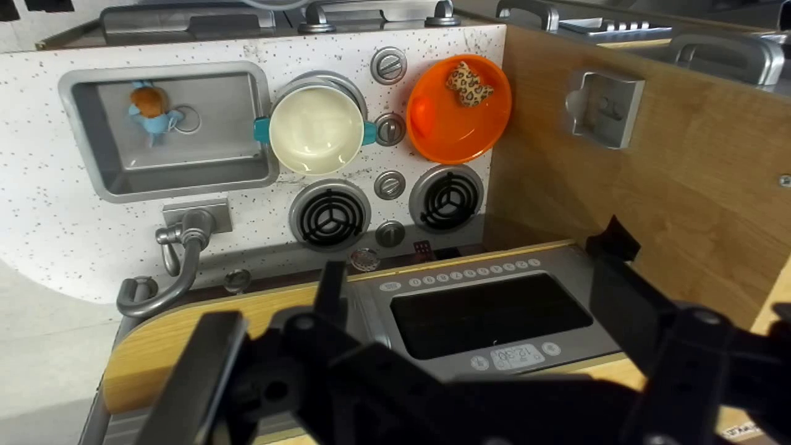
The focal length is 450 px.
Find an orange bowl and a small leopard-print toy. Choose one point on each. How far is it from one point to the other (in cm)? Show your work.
Orange bowl: at (456, 136), depth: about 70.7 cm
Small leopard-print toy: at (469, 84), depth: about 66.6 cm
Gap in the image plane: about 6.9 cm
Depth gap = 70.7 - 66.6 = 4.1 cm
Total distance = sqrt(gap in the image plane^2 + depth gap^2) = sqrt(6.9^2 + 4.1^2) = 8.0 cm
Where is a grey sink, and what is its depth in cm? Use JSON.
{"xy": [216, 111], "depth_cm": 67.8}
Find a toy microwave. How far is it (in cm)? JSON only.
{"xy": [494, 315], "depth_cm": 48.7}
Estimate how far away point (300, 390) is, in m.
0.103
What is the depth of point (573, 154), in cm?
57.7
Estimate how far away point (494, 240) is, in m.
0.801
